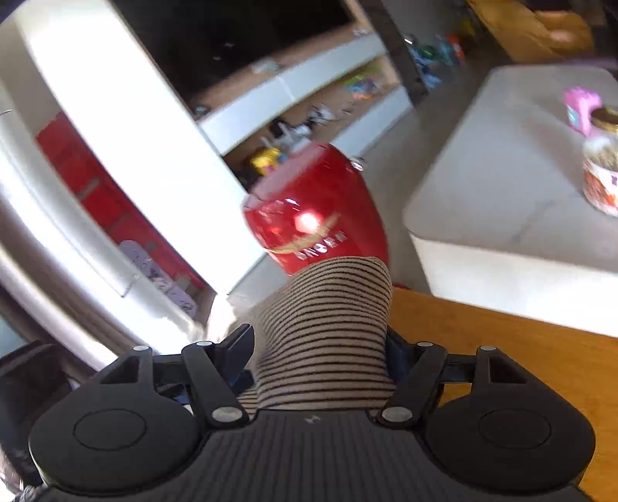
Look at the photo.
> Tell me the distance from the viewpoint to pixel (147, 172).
I'd estimate 44.7 inches.
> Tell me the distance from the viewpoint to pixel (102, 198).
I'd estimate 46.5 inches.
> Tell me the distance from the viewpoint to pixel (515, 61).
I'd estimate 46.8 inches.
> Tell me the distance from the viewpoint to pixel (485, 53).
I'd estimate 98.3 inches.
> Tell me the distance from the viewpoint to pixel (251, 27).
I'd estimate 50.5 inches.
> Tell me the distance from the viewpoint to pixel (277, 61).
I'd estimate 57.8 inches.
